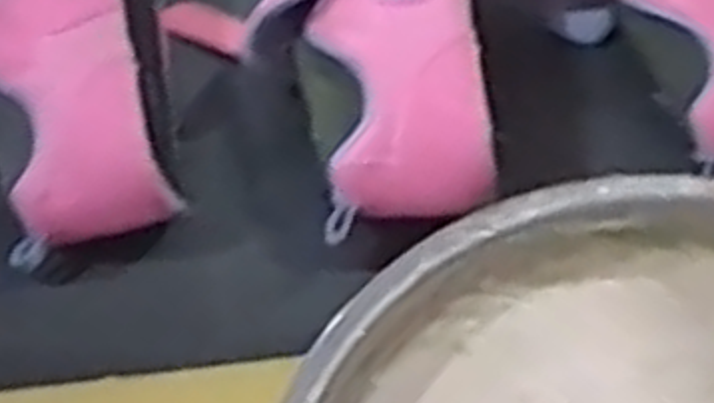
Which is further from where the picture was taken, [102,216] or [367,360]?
[102,216]

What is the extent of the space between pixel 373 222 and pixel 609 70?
0.674 feet

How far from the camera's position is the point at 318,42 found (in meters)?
0.726

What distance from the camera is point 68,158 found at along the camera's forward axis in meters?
0.690

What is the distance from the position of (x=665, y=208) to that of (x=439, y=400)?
0.125 metres

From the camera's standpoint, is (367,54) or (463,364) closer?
(463,364)

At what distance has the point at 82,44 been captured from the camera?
0.709 m

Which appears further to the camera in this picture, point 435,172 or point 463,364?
point 435,172

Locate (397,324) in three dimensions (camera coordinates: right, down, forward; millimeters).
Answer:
(17, 51, 572)

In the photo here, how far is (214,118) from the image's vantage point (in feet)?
2.552

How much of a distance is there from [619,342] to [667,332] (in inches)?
0.85

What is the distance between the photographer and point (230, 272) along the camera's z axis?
721mm

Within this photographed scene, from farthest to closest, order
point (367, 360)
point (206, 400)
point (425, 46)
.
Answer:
point (425, 46) → point (206, 400) → point (367, 360)

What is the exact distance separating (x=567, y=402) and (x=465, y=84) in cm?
17.7

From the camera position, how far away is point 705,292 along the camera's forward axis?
609mm

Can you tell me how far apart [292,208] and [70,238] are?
120mm

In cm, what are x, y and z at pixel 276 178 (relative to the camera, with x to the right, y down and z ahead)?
(-4.4, -1.3, 74.8)

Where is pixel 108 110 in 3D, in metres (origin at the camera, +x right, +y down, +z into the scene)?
(-0.128, -0.047, 0.692)

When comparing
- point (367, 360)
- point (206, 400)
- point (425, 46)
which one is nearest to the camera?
point (367, 360)

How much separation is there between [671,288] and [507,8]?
0.255 meters

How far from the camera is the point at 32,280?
715 mm

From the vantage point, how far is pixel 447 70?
0.679 m

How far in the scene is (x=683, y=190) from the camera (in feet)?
1.929
